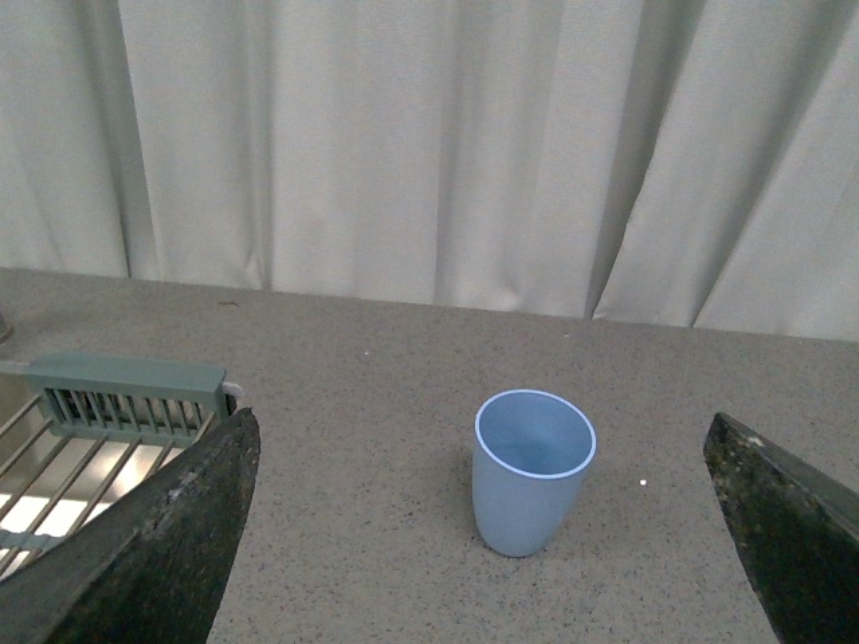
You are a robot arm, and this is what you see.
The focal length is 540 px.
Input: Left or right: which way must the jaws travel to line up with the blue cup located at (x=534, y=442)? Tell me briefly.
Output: Looks like right.
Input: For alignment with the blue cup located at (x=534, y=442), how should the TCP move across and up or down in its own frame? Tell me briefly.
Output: Go 0.070 m to the right and 0.199 m down.
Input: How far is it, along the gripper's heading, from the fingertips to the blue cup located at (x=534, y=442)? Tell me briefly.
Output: That'd be 0.223 m.
